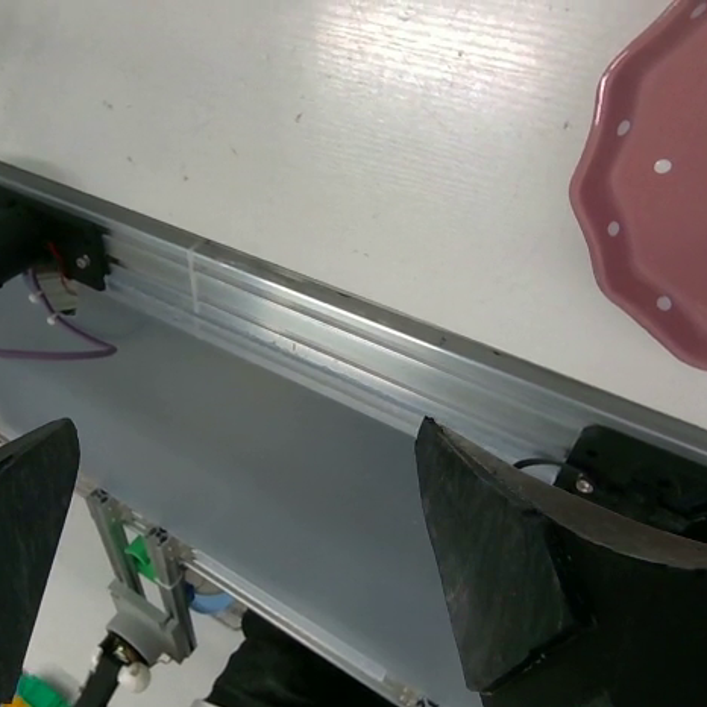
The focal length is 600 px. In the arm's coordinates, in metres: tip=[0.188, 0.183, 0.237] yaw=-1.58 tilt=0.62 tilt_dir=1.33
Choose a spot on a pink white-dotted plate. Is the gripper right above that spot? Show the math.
Pink white-dotted plate: pixel (656, 178)
Going straight down, the gripper lands at: (527, 139)
Offset right in the picture ≈ 0.058 m
Offset up in the picture ≈ -0.001 m
Picture right, in the arm's axes = (cos(yaw), sin(yaw)) = (cos(-1.58), sin(-1.58)) = (-0.009, -1.000)
Picture up, in the arm's axes = (-sin(yaw), cos(yaw)) = (1.000, -0.009)
Move = offset right × picture right + offset up × picture up = 0.058 × (-0.009, -1.000) + (-0.001) × (1.000, -0.009) = (-0.002, -0.058) m
New position = tip + move = (0.188, 0.183) + (-0.002, -0.058) = (0.186, 0.125) m
Distance to move = √((-0.002)² + (-0.058)²) = 0.058 m
Lined up (within 0.02 m)? 0.058 ≥ 0.02, so no
